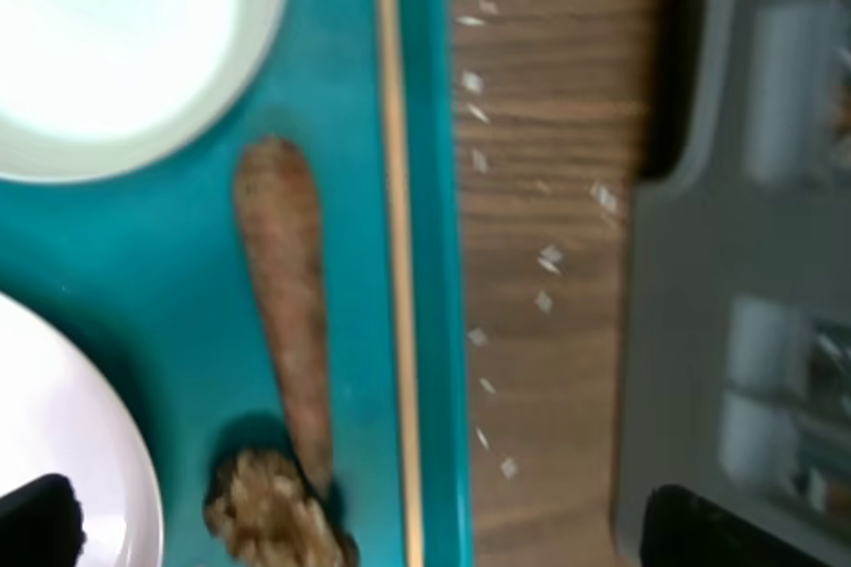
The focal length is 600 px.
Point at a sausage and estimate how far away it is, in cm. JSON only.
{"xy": [275, 191], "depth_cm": 18.1}
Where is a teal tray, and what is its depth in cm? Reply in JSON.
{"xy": [112, 253], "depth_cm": 19.9}
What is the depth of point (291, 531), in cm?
21.1
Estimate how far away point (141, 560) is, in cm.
21.0
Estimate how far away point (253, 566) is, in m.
0.210
